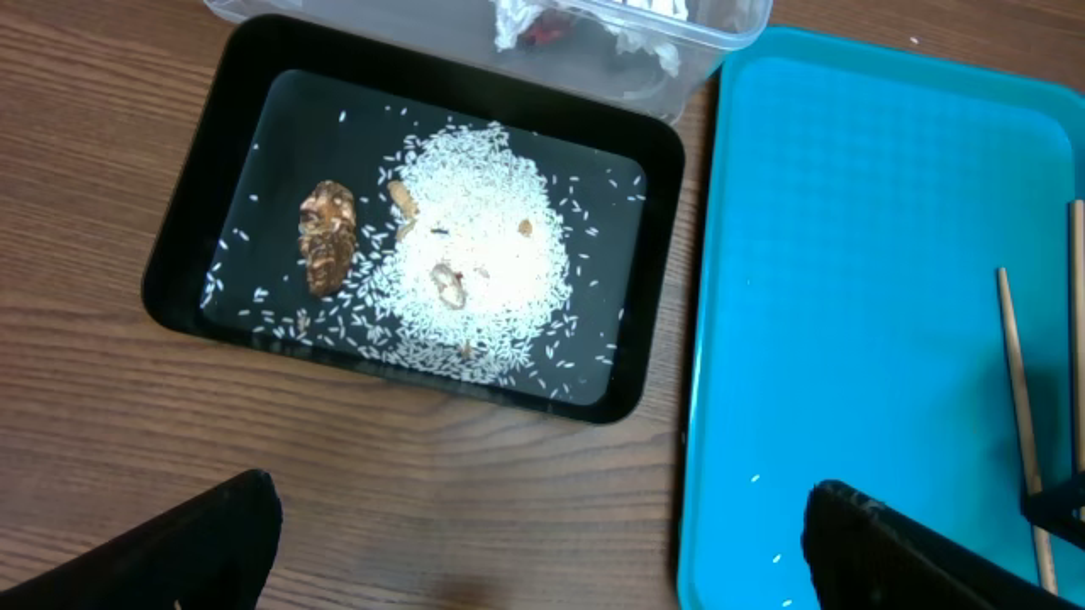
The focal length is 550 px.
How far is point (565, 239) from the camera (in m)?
0.35
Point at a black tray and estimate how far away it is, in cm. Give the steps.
Position in the image: (412, 82)
Opposite edges: (187, 164), (664, 272)
Size in pixels = √((664 - 187)² + (272 - 164)²) = 489 px
Actual size ≈ 27.3 cm
Distance from the camera = focal length · actual size / size in pixels = 550 · 27.3 / 489 = 30.7 cm
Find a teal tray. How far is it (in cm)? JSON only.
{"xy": [899, 168], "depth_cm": 39.4}
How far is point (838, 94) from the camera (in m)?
0.40
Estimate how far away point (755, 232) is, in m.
0.37
